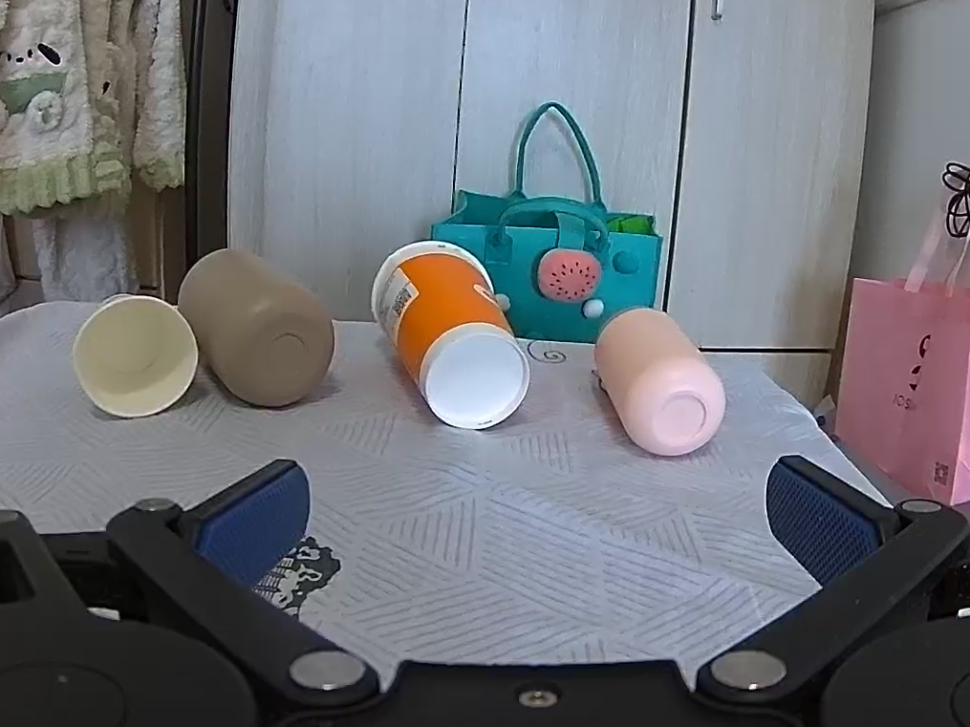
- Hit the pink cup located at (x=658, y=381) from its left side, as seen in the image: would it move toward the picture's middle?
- No
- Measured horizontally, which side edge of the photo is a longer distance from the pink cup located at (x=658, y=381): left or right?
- Left
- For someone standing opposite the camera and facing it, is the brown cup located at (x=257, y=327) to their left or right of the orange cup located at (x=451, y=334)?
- Right
